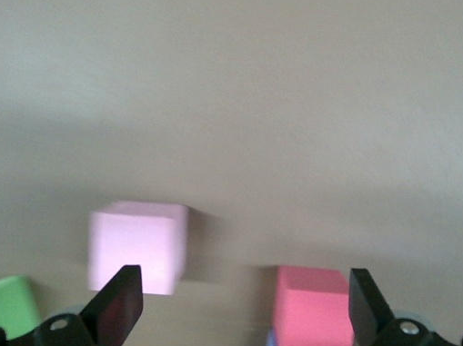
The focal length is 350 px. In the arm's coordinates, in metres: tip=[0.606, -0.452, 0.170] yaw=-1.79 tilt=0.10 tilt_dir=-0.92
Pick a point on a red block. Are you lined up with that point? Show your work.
Red block: pixel (313, 314)
Going straight down, the gripper lands at: (246, 214)
Gap right in the picture ≈ 0.051 m
Gap up in the picture ≈ -0.068 m
Picture right, in the arm's axes = (cos(yaw), sin(yaw)) = (cos(-1.79), sin(-1.79)) = (-0.217, -0.976)
Picture up, in the arm's axes = (-sin(yaw), cos(yaw)) = (0.976, -0.217)
Move = gap right × picture right + gap up × picture up = 0.051 × (-0.217, -0.976) + (-0.068) × (0.976, -0.217) = (-0.077, -0.035) m
New position = tip + move = (0.606, -0.452) + (-0.077, -0.035) = (0.529, -0.487) m
Distance to move = √((-0.077)² + (-0.035)²) = 0.085 m
Lined up (within 0.02 m)? 0.085 ≥ 0.02, so no
